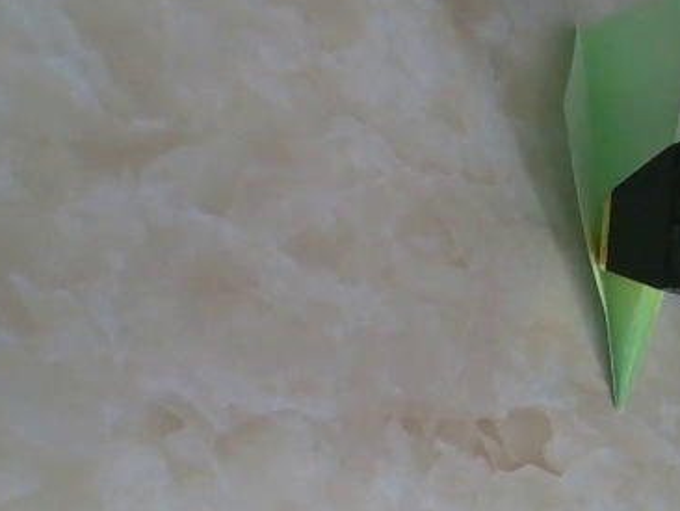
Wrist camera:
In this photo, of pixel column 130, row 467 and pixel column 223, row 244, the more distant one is pixel column 223, row 244.
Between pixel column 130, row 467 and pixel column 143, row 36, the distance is 16 centimeters.
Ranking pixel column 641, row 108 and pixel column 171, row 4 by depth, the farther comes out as pixel column 641, row 108.
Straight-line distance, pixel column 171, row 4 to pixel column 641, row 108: 22 centimeters.
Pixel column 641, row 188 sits 31 centimeters from the camera.
